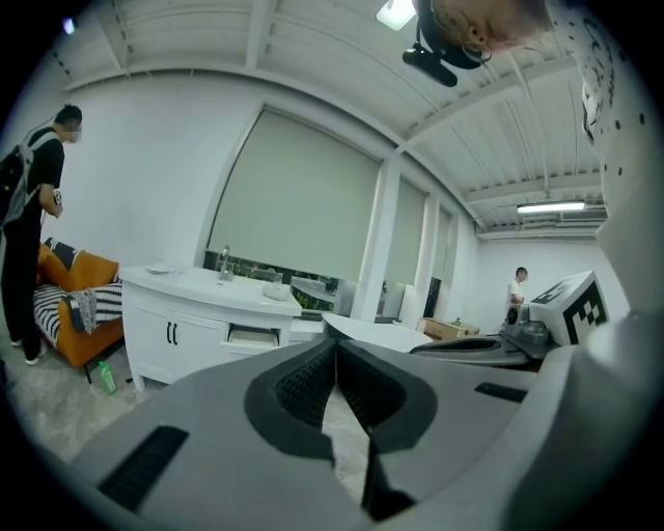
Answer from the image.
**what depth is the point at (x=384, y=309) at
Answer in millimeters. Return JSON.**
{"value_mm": 2195}

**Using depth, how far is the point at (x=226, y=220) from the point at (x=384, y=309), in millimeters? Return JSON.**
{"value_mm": 2230}

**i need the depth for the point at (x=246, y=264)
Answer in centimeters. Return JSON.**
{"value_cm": 181.7}

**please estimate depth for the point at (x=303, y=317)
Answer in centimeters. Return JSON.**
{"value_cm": 160.1}

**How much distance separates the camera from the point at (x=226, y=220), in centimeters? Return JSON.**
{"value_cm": 115.2}

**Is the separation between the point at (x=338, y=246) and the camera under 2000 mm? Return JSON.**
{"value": true}

